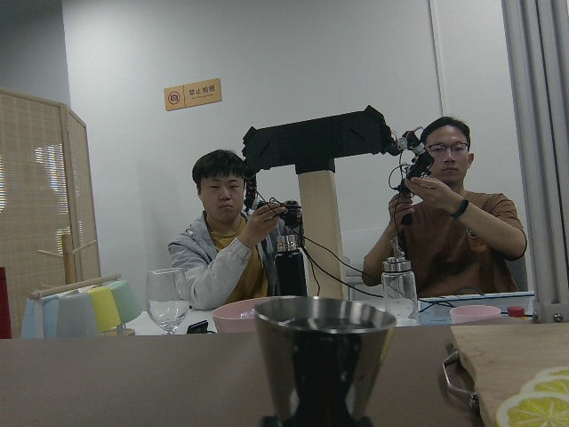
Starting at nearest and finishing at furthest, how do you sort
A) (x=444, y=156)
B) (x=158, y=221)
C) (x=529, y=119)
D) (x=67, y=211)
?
(x=529, y=119)
(x=444, y=156)
(x=67, y=211)
(x=158, y=221)

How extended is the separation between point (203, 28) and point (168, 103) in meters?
0.53

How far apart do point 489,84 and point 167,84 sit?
194.0cm

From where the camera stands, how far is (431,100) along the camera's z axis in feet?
7.61

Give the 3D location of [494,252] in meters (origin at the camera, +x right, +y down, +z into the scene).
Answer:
(0.715, 0.124, 1.410)

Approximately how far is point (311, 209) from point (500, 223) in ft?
1.95

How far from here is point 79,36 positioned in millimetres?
2874

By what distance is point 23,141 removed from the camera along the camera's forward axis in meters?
1.76

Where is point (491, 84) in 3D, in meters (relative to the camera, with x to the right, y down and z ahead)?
(1.118, -0.710, 2.238)

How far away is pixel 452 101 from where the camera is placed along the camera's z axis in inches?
89.99

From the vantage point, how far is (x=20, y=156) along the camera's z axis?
1.75 metres

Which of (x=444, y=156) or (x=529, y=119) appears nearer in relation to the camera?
(x=529, y=119)

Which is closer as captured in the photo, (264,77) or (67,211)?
(67,211)

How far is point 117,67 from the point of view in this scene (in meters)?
2.80

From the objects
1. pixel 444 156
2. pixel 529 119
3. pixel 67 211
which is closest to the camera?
pixel 529 119

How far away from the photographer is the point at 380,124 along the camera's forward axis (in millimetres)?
1134

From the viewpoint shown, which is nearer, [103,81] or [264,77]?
[264,77]

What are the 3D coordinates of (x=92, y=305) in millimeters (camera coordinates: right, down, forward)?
(-373, 174, 802)

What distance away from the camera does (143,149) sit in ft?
8.98

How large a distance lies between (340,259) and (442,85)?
1565 millimetres

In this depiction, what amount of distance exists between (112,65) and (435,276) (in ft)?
8.16

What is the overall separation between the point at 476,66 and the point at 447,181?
1.14m

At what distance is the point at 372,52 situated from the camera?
2.40m
